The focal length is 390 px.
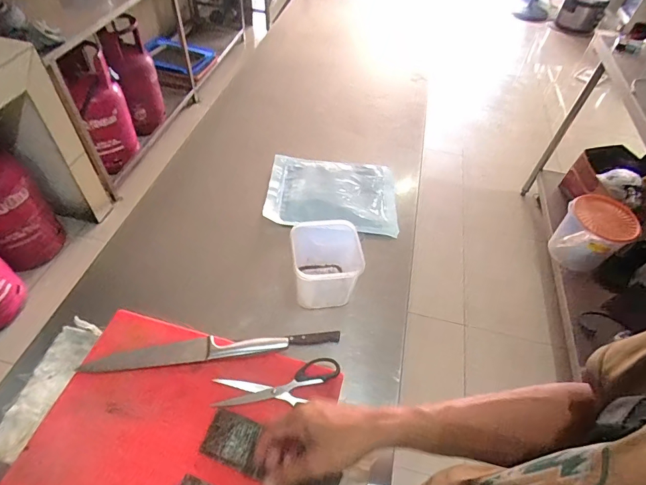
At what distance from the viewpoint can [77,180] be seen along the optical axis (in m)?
1.620

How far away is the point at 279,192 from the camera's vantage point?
0.871 metres

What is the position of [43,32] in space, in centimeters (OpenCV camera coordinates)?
(-98.1, -73.8, 137.1)

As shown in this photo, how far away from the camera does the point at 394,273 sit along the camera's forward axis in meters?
0.773

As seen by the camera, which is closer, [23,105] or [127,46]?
[23,105]

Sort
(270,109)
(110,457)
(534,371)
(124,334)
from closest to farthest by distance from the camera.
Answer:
(110,457) < (124,334) < (270,109) < (534,371)

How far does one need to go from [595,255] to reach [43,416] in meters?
1.871

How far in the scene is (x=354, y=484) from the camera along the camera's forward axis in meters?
0.529

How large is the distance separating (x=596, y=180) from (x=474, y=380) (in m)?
1.080

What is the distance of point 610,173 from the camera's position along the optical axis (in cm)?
177.6

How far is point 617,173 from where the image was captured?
1.776m

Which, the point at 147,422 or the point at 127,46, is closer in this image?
the point at 147,422

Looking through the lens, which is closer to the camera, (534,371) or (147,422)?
(147,422)

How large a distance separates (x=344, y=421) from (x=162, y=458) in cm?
27.5

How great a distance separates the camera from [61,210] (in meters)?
1.687

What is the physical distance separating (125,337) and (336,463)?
40.9cm

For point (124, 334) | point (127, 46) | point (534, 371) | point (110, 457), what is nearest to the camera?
point (110, 457)

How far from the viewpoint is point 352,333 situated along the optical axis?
0.681 m

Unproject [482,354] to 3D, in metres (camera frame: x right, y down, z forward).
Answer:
(0.671, 0.473, 1.646)

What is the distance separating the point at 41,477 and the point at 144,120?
1.873m

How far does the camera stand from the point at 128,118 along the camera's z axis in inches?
75.22

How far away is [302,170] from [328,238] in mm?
216

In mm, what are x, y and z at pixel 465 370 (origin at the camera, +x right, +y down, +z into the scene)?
(607, 544, 1663)
